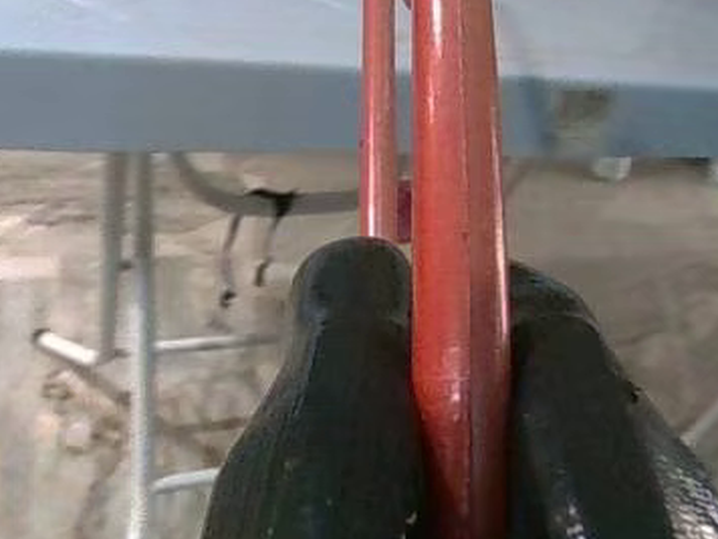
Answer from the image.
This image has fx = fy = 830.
Point column 41, row 79 has a depth from the camera of 300 millimeters.
Point column 555, row 11 is at a depth of 476 millimeters.
Of the two, point column 29, row 348 and point column 372, row 138, the farther is point column 29, row 348.
